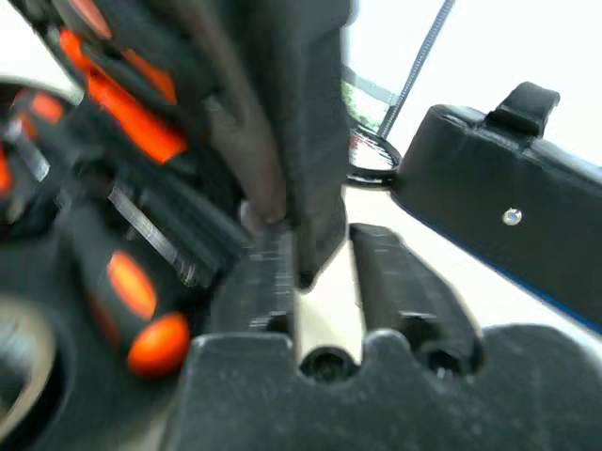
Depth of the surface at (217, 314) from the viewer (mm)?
Close to 71 mm.
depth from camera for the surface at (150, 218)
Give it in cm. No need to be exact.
18 cm, roughly.
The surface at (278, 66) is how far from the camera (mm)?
Somewhere near 93 mm.
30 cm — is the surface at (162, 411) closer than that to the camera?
yes
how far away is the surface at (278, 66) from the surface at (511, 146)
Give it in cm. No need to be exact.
Straight line: 26 cm.
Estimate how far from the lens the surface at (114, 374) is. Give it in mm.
I'd estimate 126 mm.
